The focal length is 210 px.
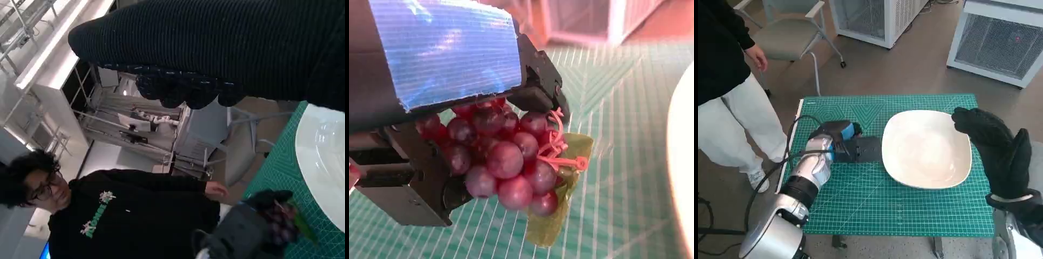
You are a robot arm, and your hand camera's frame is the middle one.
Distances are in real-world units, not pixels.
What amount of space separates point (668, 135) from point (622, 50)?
0.695ft

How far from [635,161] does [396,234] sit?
213 mm

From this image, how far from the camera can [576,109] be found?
23.3 cm

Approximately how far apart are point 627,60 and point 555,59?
0.316ft

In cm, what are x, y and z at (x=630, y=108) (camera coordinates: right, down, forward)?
(11.4, -2.3, 21.7)

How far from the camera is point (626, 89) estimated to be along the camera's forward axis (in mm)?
237

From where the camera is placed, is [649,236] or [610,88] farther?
[610,88]

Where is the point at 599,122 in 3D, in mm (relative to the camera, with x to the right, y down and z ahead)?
(80, -8, 213)

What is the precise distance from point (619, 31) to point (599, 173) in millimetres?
1698

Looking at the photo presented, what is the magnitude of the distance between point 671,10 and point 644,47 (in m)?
1.970

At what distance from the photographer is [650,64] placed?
257mm

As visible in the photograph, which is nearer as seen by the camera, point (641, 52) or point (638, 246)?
point (638, 246)

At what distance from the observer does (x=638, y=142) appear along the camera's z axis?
7.43 inches

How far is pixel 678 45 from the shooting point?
0.888 ft

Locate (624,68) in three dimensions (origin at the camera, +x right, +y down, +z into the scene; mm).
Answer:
(130, -78, 262)

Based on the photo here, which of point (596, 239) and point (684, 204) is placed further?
point (596, 239)

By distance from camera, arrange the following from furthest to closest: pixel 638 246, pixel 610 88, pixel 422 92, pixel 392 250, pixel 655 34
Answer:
pixel 655 34
pixel 610 88
pixel 392 250
pixel 638 246
pixel 422 92

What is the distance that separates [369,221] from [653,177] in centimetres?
25.1

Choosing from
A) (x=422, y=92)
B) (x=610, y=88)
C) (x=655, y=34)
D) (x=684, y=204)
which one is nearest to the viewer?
(x=422, y=92)

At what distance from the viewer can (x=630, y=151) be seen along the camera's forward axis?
18.4 cm

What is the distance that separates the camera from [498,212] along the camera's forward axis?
173mm

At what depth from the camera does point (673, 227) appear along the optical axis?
13.9cm

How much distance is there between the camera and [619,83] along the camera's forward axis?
24.7 centimetres
